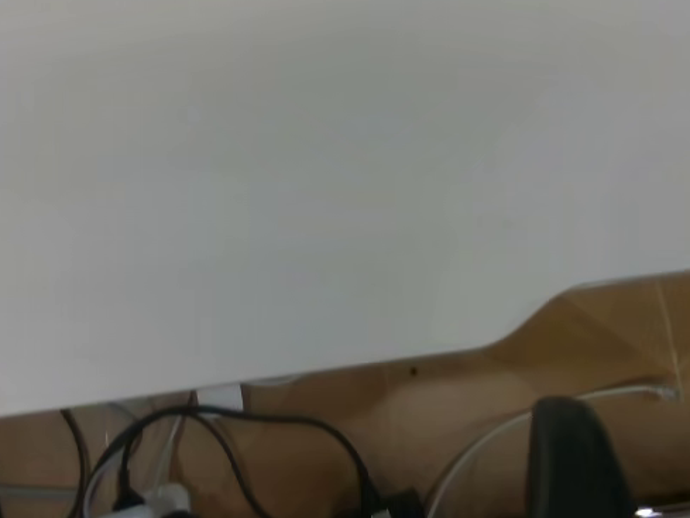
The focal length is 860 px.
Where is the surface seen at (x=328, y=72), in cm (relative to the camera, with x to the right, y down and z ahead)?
(-0.9, -10.0, 46.3)

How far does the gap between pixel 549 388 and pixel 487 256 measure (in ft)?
2.686

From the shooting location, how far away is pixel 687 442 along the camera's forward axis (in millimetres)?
1193

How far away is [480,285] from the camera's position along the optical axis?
442mm

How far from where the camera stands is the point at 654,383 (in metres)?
1.209

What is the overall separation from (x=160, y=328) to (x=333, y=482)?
0.828 m

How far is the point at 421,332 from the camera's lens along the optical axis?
0.440 m

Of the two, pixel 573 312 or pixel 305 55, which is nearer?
pixel 305 55

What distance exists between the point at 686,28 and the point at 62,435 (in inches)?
42.36

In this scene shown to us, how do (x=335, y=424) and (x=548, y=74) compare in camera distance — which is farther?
(x=335, y=424)

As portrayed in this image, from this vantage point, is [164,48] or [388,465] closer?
[164,48]

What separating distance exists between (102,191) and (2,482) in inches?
37.71

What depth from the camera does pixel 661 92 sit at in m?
0.453

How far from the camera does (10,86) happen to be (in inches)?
18.44

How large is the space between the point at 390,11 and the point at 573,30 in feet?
0.324

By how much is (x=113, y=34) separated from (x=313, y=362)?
0.206 m

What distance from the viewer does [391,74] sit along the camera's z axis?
461 millimetres

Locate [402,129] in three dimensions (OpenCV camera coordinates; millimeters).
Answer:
(31, -69, 456)

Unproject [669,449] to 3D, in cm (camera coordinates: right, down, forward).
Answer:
(45.1, 26.5, 119.3)

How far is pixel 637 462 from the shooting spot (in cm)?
119.4

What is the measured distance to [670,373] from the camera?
1208 millimetres
